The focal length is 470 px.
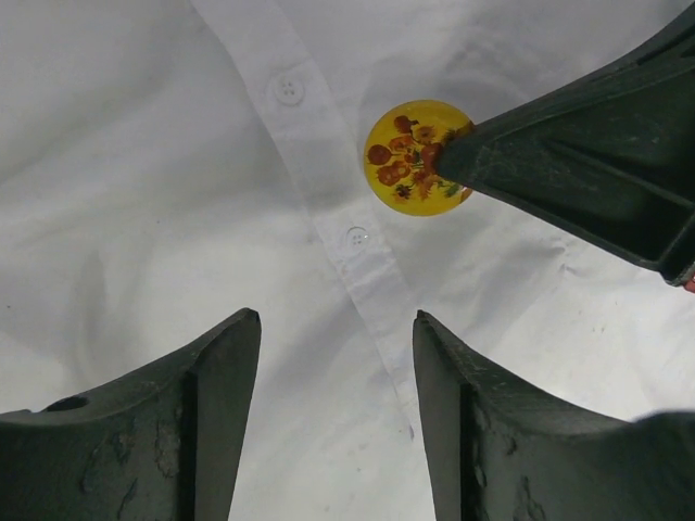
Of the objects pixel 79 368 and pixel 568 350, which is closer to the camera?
pixel 79 368

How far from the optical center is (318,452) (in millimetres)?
233

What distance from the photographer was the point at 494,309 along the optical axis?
242 millimetres

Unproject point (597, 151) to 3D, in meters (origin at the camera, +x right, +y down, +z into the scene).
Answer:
(0.081, -0.035, 0.149)

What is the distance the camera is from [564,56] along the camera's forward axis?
232 mm

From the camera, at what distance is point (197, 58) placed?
0.570 feet

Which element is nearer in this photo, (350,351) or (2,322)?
(2,322)

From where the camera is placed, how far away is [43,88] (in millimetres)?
159

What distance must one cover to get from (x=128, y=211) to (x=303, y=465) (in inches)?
5.70

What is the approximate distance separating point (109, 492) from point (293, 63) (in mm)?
167

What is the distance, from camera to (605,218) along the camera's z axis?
0.517 feet

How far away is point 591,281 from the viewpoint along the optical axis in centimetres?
27.1

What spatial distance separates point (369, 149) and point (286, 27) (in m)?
0.06

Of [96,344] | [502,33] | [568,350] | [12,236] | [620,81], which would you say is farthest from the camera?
[568,350]

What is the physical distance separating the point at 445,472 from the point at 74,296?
0.15 metres

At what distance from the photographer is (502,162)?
159mm

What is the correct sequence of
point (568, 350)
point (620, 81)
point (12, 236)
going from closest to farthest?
1. point (620, 81)
2. point (12, 236)
3. point (568, 350)

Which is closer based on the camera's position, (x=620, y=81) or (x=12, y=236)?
(x=620, y=81)

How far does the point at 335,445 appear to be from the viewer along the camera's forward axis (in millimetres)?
236

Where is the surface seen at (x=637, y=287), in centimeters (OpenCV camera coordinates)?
(18.6, 1.7, 29.6)

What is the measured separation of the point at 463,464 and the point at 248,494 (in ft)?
0.56

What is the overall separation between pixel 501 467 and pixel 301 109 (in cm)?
16.4

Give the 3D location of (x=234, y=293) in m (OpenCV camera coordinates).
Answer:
(-0.049, 0.014, 0.203)
